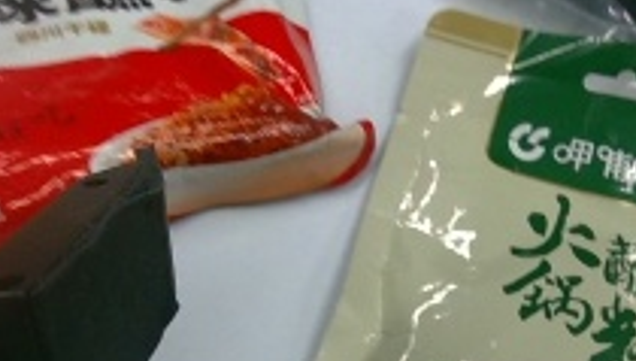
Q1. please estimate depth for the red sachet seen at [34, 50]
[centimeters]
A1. 19.9

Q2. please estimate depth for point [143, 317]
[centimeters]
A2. 9.6

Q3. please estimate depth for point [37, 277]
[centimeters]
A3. 7.3

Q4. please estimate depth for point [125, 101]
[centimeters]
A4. 18.4

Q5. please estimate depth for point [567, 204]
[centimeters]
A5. 19.1

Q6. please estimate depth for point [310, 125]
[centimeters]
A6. 18.8

